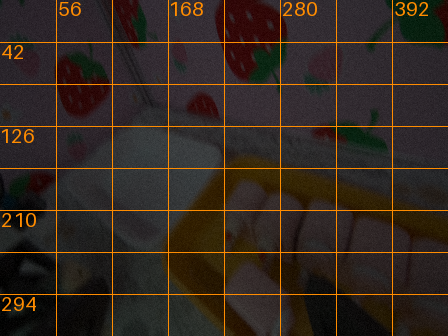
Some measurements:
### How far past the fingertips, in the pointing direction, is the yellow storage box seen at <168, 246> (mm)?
180 mm.

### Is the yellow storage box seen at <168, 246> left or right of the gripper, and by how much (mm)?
Left by 58 mm.

